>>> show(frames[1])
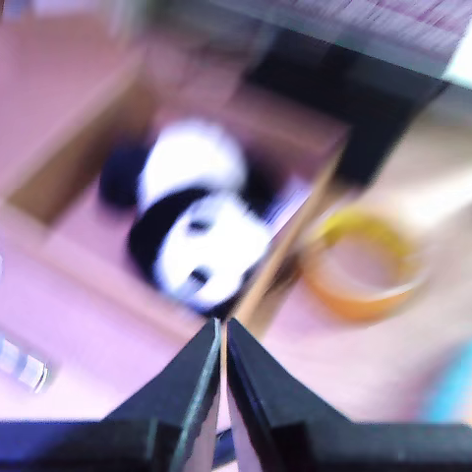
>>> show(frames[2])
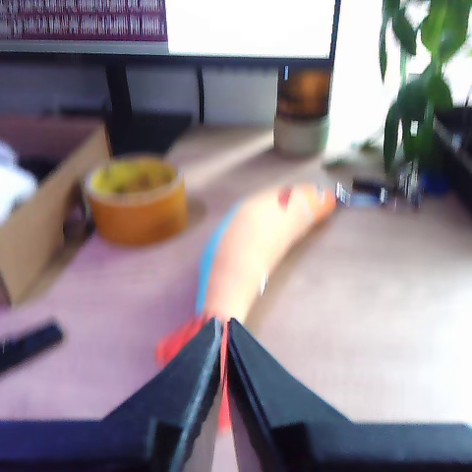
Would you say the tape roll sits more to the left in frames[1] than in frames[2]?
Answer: No.
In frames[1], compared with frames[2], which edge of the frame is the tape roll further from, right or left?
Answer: Left.
